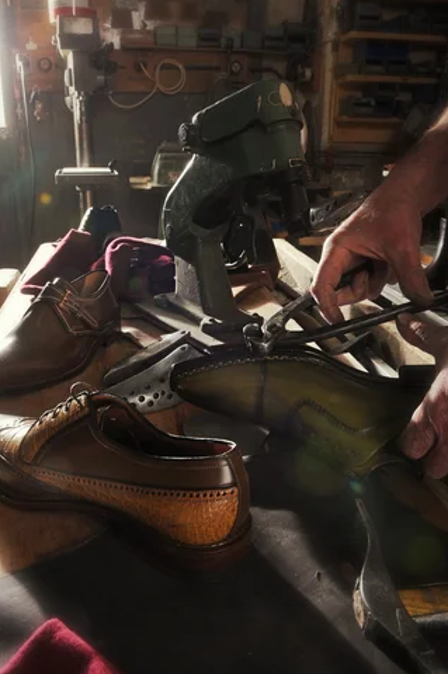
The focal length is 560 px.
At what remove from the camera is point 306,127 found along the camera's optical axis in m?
3.20

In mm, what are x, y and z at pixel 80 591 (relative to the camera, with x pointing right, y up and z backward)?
(-151, -269, -577)

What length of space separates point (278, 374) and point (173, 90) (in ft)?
8.97

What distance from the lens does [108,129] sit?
3.14m

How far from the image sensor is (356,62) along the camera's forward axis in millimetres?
3058

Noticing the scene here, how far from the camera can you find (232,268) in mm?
1539

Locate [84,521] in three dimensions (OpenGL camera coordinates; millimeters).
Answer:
(-172, -229, -678)

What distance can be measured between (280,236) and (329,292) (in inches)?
63.4

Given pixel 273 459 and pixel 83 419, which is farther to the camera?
pixel 273 459

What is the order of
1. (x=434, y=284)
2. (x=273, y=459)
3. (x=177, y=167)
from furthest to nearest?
1. (x=177, y=167)
2. (x=434, y=284)
3. (x=273, y=459)

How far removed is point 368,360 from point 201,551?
64cm

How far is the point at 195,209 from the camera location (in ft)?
4.14

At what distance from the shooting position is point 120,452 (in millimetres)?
656

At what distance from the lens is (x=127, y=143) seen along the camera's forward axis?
10.4ft

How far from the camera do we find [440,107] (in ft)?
10.3

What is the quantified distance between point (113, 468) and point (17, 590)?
0.16 m

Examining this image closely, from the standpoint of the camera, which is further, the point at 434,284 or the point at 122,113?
the point at 122,113

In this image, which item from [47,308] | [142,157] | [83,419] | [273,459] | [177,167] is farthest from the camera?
[142,157]

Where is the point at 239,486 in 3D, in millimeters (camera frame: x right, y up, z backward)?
(17, -166, -614)

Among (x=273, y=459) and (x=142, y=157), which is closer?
(x=273, y=459)

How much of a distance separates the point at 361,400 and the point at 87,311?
567 millimetres

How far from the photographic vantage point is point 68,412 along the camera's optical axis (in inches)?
27.0

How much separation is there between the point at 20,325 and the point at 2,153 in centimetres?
233
